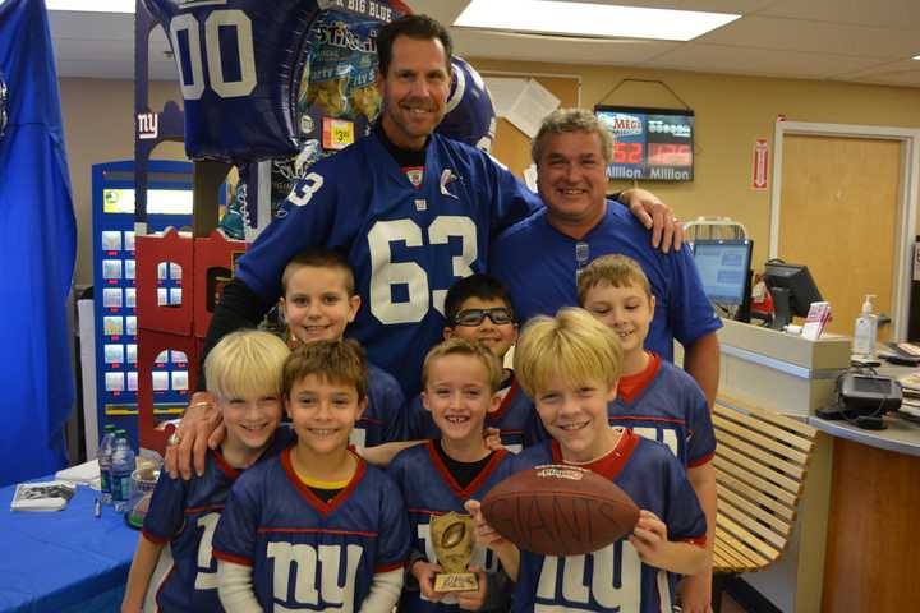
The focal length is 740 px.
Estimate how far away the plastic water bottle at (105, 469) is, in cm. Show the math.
Opposite edges: (108, 424), (103, 502)
True size ≈ 23.9 cm
Apparent size = √((108 - 103)² + (502 - 424)²) = 78 px
Depth = focal length · true size / apparent size = 740 · 23.9 / 78 = 226.7 cm
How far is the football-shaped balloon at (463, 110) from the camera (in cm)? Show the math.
Opposite edges: (465, 60), (450, 139)
True size ≈ 30.6 cm
Apparent size = √((465 - 450)² + (139 - 60)²) = 80 px
Depth = focal length · true size / apparent size = 740 · 30.6 / 80 = 283.1 cm
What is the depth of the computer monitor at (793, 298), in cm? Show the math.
Opposite edges: (781, 259), (781, 329)
True size ≈ 35.0 cm
Apparent size = 329 - 259 = 70 px
Depth = focal length · true size / apparent size = 740 · 35.0 / 70 = 370.0 cm
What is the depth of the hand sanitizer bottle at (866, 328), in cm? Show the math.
Opposite edges: (867, 294), (863, 362)
True size ≈ 35.9 cm
Apparent size = √((867 - 863)² + (362 - 294)²) = 68 px
Depth = focal length · true size / apparent size = 740 · 35.9 / 68 = 390.7 cm
